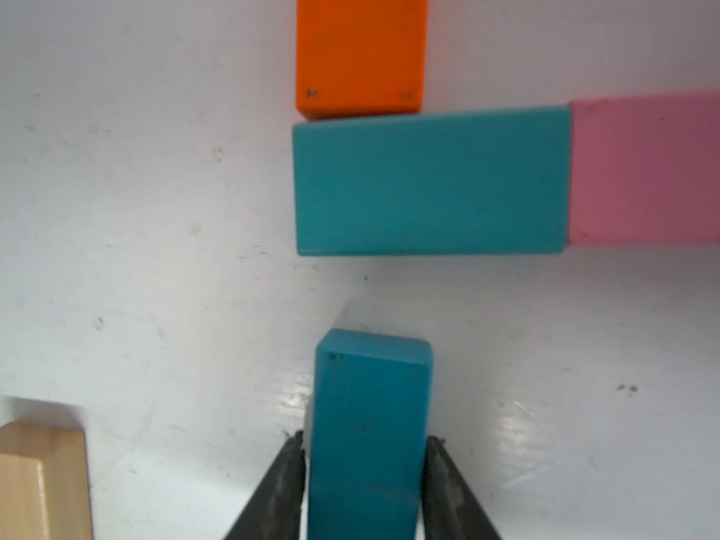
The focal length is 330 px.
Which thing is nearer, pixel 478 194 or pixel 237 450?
pixel 478 194

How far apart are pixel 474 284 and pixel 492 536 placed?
50 mm

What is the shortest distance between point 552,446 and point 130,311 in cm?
12.5

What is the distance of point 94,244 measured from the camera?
9.5 cm

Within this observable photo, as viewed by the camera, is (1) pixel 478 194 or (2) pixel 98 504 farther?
(2) pixel 98 504

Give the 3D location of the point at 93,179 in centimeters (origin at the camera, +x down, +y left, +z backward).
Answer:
(-2.4, 7.6, -9.2)

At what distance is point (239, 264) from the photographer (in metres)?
0.092

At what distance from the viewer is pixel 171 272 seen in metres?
0.094

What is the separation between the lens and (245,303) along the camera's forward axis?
9.3cm

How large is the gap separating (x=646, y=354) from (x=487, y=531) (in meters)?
0.058

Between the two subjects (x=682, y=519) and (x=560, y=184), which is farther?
(x=682, y=519)

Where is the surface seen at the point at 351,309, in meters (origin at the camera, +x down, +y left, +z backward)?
(0.010, 0.003, -0.091)

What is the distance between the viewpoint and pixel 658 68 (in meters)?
0.076

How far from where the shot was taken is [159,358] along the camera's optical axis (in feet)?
0.323

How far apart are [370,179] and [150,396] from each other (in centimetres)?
9.1

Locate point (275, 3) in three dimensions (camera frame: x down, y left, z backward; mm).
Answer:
(-62, 21, -82)

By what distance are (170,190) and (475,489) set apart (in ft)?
0.382

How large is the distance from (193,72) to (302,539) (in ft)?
0.426

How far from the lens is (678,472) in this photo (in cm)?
8.8

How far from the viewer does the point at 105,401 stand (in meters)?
0.102

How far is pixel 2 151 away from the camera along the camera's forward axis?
0.094 meters
